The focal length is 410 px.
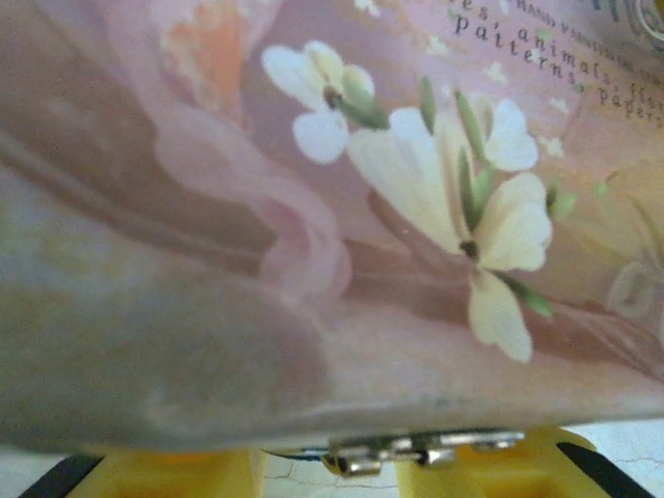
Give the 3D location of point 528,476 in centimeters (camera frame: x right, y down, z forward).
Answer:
(2.9, 3.2, 5.7)

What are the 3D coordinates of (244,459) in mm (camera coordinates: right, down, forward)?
(-13, 33, 64)

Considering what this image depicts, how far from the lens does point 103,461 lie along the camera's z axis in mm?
61

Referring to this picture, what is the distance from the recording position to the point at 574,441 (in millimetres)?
65

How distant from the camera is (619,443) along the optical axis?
0.170m

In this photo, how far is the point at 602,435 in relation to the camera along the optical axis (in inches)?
6.56

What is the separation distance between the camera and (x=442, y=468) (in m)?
0.058

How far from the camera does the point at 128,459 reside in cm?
6.0

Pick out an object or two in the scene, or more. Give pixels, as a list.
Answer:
- silvery fitting (414, 448)

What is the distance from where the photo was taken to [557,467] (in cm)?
5.7

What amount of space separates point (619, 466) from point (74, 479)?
0.654 feet

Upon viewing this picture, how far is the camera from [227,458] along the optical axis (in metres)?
0.061
